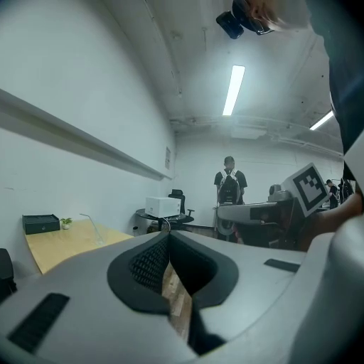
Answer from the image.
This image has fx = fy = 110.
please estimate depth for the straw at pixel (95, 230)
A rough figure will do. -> The camera is 60 cm from the straw at pixel (95, 230).
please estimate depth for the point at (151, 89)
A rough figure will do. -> The camera is 151 cm from the point at (151, 89).
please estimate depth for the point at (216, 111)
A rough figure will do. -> The camera is 230 cm from the point at (216, 111).
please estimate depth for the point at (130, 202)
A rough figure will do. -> The camera is 146 cm from the point at (130, 202).
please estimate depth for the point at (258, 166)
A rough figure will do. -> The camera is 297 cm from the point at (258, 166).
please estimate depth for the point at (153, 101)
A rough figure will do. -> The camera is 161 cm from the point at (153, 101).
